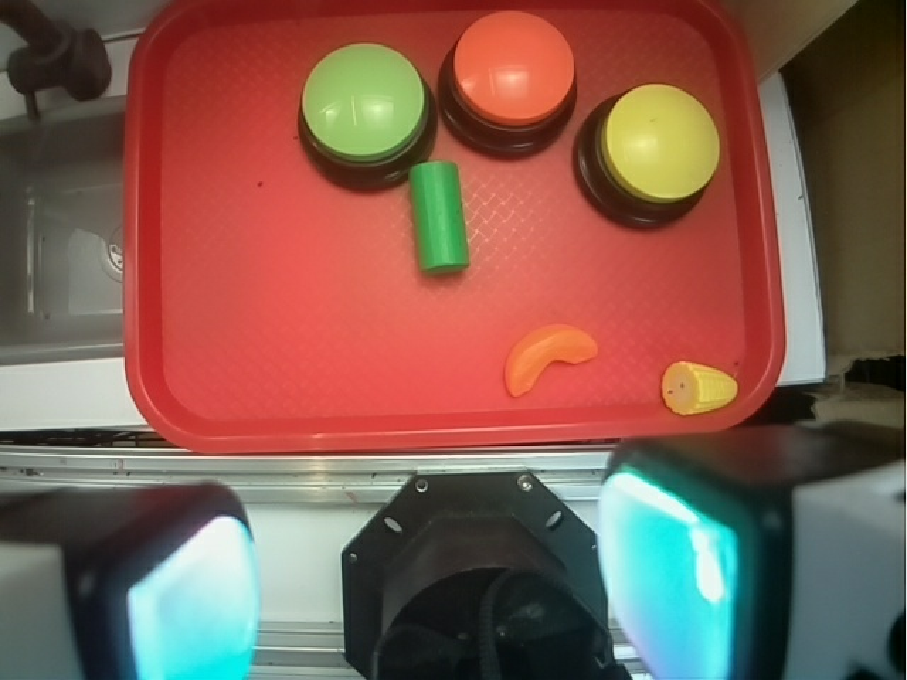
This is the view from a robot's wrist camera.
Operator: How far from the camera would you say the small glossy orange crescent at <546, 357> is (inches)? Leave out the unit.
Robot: 11.2
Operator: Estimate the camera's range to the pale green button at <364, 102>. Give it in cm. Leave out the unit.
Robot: 26.1
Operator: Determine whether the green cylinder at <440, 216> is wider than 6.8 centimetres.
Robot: No.
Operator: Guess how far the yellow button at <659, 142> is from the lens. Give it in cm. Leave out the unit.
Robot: 26.6
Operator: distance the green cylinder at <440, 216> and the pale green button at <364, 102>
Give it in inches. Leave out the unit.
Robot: 3.0
